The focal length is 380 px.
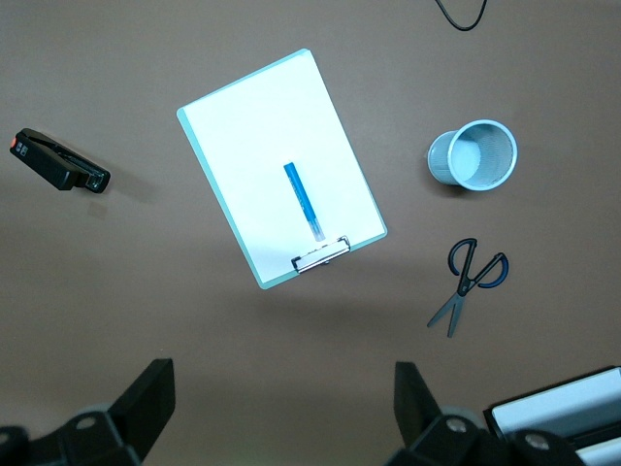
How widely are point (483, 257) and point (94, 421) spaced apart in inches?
23.25

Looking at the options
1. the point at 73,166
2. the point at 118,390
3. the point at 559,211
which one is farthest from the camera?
the point at 118,390

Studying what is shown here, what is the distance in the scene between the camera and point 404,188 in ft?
1.909

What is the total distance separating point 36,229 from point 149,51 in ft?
1.101

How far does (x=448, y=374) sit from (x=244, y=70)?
58.4cm

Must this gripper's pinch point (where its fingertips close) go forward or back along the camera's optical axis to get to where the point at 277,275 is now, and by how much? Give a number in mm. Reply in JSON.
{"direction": "forward", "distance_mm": 436}

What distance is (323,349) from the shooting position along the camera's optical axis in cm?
61.9

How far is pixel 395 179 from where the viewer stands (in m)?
0.580

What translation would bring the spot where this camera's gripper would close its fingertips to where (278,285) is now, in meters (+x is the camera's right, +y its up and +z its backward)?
(-0.044, -0.023, -0.442)

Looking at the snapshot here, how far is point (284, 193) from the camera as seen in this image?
58.4 centimetres

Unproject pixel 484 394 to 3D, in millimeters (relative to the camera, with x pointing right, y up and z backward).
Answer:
(288, -268, -624)

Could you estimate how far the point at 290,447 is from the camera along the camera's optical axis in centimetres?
64.3

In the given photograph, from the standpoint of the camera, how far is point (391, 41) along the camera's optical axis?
1.814 ft

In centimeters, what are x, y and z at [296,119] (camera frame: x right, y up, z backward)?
(-2.5, 17.4, -56.9)

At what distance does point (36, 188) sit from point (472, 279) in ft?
2.320

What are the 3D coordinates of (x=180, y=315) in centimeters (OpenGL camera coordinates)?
(-21.7, -13.2, -61.5)

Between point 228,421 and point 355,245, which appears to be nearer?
point 355,245

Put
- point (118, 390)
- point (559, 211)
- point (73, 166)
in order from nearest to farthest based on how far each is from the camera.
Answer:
point (73, 166)
point (559, 211)
point (118, 390)

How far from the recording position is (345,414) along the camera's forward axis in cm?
63.4

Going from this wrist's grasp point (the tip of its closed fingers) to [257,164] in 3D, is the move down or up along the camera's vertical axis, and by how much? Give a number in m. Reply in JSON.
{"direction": "up", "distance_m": 0.168}

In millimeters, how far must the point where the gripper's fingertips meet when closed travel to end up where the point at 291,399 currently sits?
517

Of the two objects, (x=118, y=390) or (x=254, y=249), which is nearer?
(x=254, y=249)

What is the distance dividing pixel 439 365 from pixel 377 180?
1.057 ft

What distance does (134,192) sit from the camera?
1.933 feet

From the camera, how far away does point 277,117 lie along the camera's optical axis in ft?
1.867

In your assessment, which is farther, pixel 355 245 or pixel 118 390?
pixel 118 390

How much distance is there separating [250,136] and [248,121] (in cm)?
2.2
